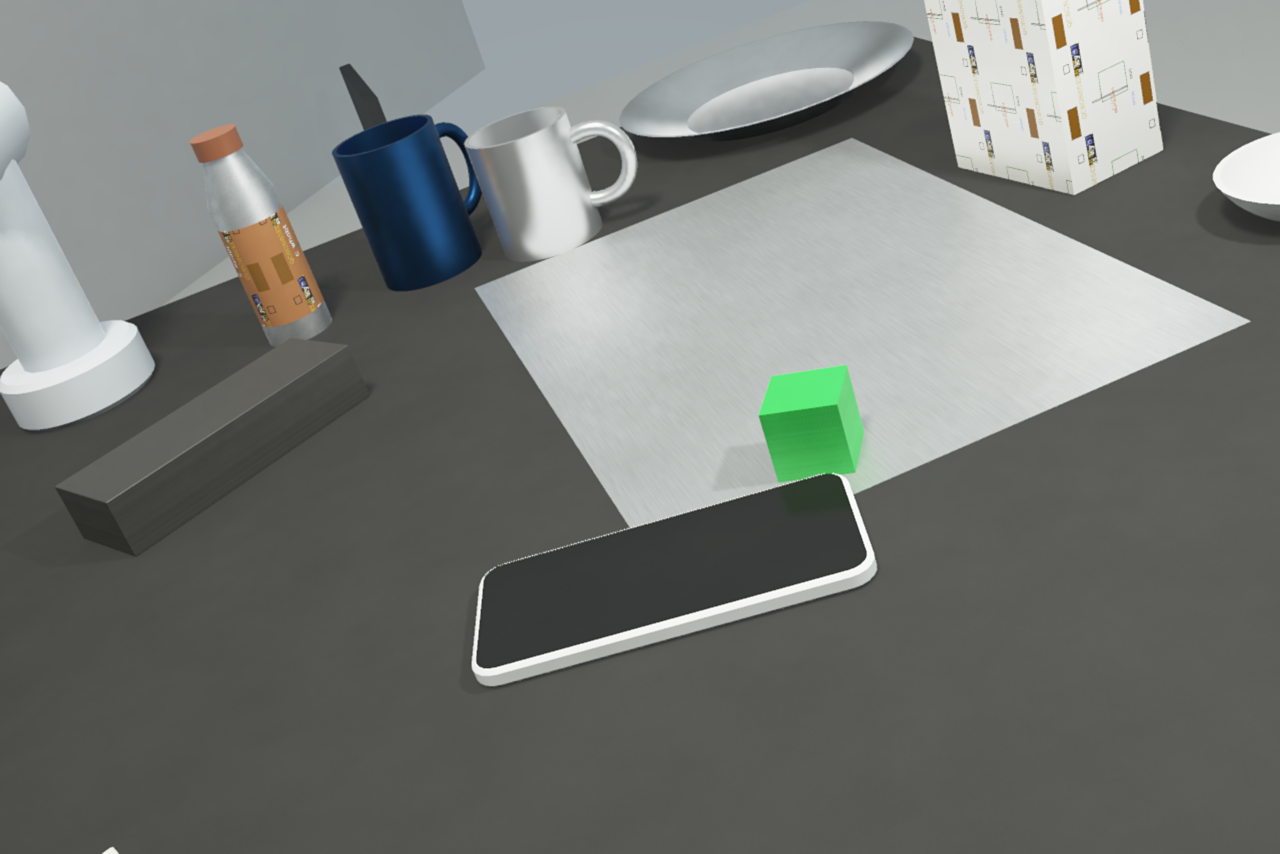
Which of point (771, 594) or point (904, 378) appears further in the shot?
point (904, 378)

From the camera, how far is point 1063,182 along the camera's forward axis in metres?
0.783

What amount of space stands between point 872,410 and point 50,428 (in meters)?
0.567

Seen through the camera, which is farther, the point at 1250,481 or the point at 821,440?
the point at 821,440

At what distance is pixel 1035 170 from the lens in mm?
800

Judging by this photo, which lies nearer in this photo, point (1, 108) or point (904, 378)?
point (904, 378)

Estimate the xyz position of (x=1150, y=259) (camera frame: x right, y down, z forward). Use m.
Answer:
(0.244, -0.080, 0.689)

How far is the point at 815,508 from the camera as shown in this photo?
57.0cm

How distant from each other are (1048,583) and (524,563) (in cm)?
21.4

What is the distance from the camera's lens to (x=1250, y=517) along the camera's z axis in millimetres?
499

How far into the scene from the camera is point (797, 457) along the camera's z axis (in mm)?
603

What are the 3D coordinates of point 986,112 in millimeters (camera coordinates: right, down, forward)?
(196, -178, 816)

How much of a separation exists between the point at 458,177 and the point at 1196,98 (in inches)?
90.90

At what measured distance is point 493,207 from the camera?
0.943 meters

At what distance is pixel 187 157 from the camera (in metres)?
4.562

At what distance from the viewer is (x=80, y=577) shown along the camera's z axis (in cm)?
73.5

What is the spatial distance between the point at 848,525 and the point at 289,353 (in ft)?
1.324
